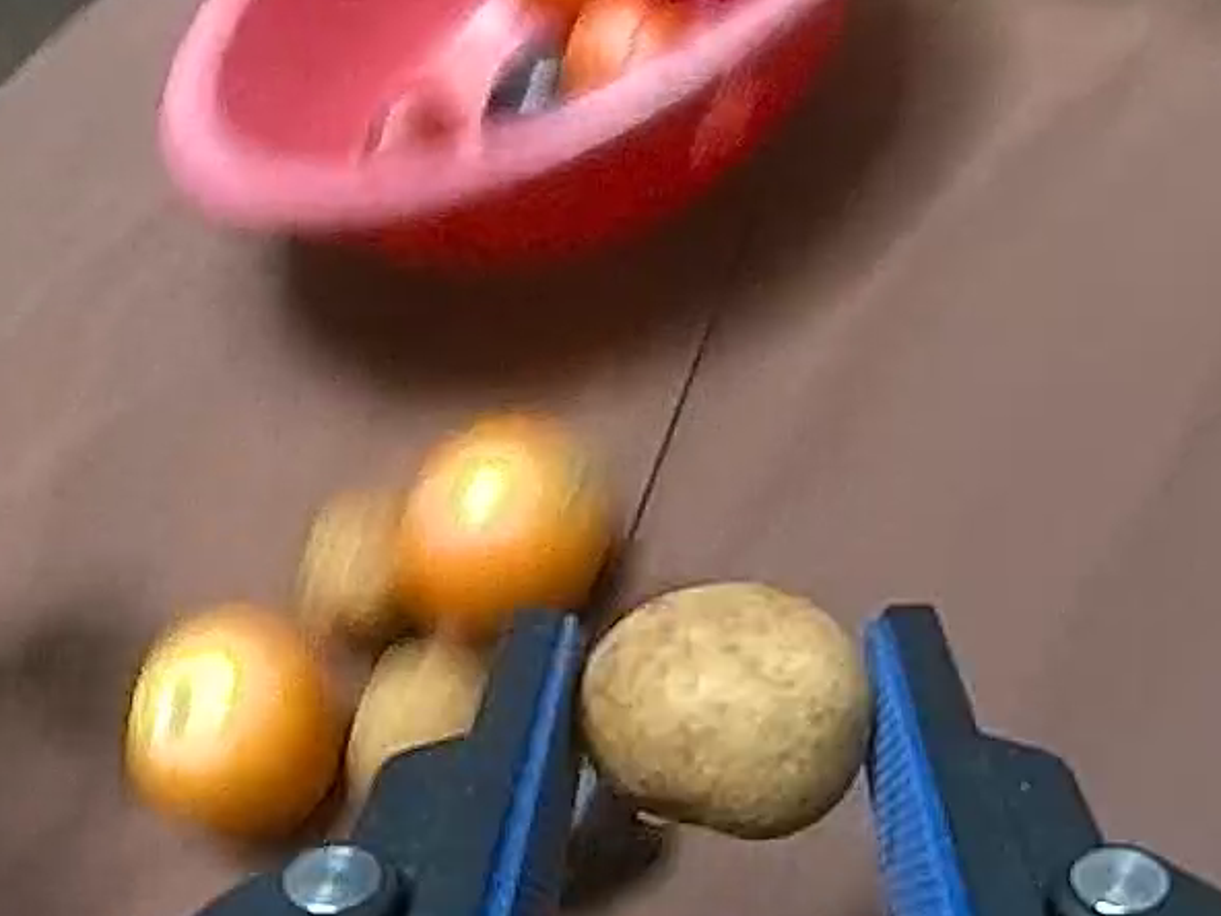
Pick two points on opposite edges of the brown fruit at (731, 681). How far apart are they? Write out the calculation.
Physical size ≈ 2.3 cm
Opposite edges: (697, 826), (754, 585)
Size in the image = sqrt((754 - 697)^2 + (826 - 585)^2) = 248 px
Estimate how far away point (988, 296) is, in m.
0.24
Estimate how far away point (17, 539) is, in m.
0.29
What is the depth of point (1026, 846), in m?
0.08
